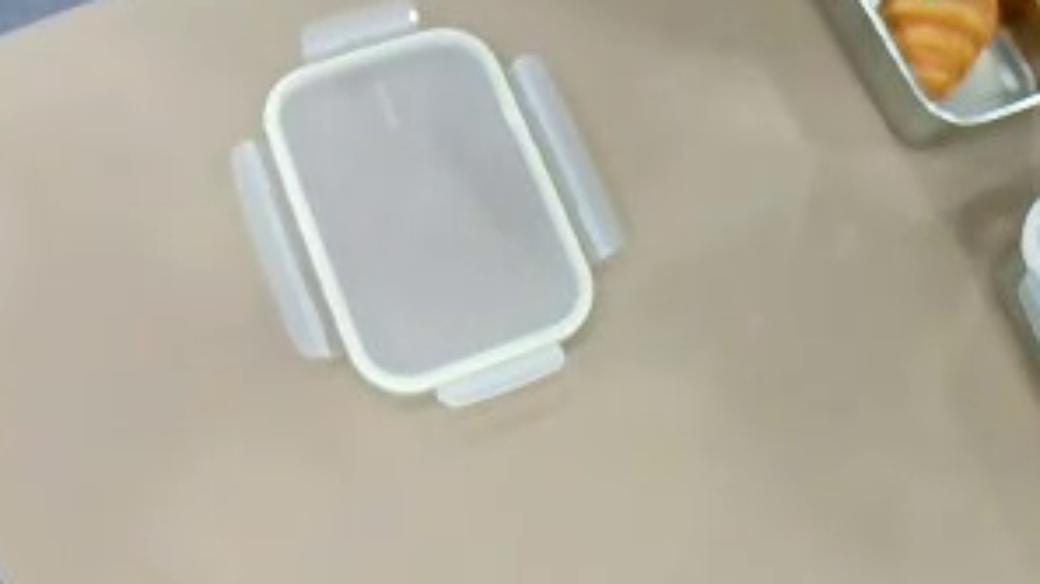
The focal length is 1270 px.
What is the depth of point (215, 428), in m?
0.58
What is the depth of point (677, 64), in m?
0.71
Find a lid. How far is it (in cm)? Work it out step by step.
Pixel: (453, 274)
Edge pixels: (309, 252), (541, 162)
Span in pixels = √((541 - 309)² + (252 - 162)²) = 249 px
Real span ≈ 12.9 cm
Distance = focal length · real span / span in pixels = 1270 · 12.9 / 249 = 65.8 cm
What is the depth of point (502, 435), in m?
0.61
